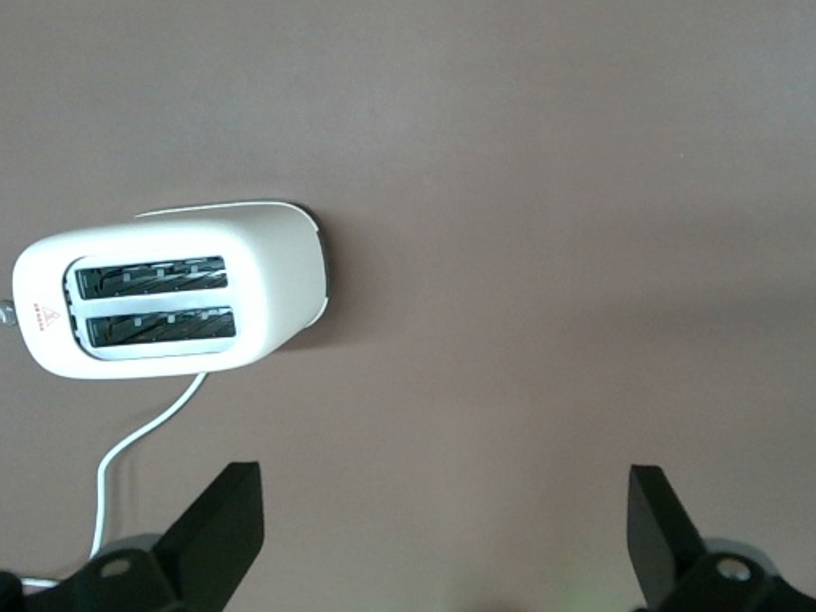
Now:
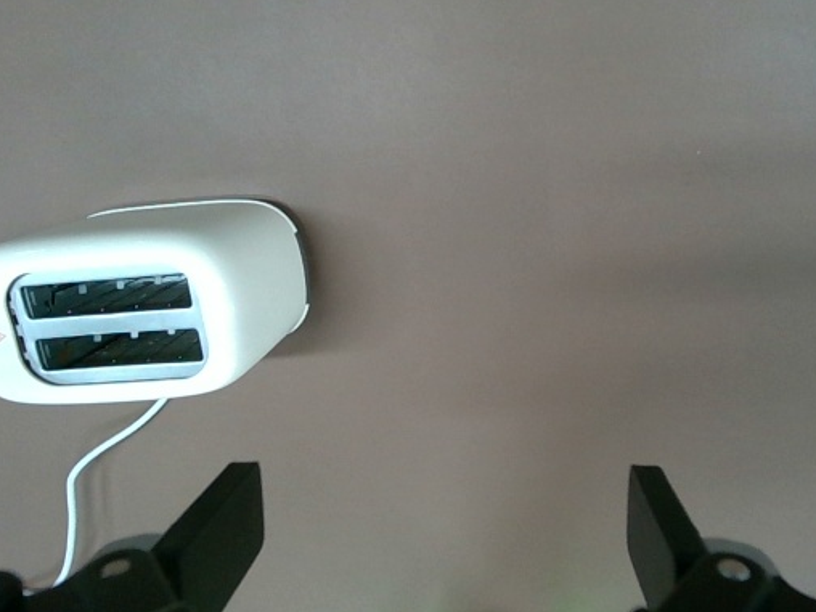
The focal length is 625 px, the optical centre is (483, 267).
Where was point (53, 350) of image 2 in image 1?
[100, 332]
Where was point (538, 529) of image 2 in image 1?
[543, 516]
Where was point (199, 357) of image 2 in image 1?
[233, 333]
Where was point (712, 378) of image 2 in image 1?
[703, 366]
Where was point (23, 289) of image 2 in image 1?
[77, 273]
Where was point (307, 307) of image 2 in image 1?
[327, 300]
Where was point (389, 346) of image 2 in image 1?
[402, 338]
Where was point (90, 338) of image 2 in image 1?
[132, 321]
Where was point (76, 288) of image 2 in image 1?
[121, 276]
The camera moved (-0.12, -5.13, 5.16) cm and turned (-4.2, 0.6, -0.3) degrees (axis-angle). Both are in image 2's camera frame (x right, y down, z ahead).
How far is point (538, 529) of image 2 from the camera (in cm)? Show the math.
Same point in image 1: (543, 516)
Lens distortion: small
Without the rotation = (543, 516) rotated by (4.2, -0.6, 0.3) degrees = (534, 464)
Parallax in y = 464 − 529 = -65 px
Pixels from centre = 464 − 267 = 197 px
Depth = (focal length × move down − pixels from centre × move ahead) ÷ parallax = (625 × (-5.13) − 197 × 5.16) ÷ (-65) = (-3206.25 − 1016.52) ÷ (-65) = -4222.77 ÷ (-65) = 65.0 cm
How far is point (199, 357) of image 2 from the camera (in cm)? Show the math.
Same point in image 1: (233, 333)
Lens distortion: small
Without the rotation = (233, 333) rotated by (4.2, -0.6, 0.3) degrees = (226, 286)
Parallax in y = 286 − 357 = -71 px
Pixels from centre = 286 − 267 = 19 px
Depth = (focal length × move down − pixels from centre × move ahead) ÷ parallax = (625 × (-5.13) − 19 × 5.16) ÷ (-71) = (-3206.25 − 98.04) ÷ (-71) = -3304.29 ÷ (-71) = 46.5 cm
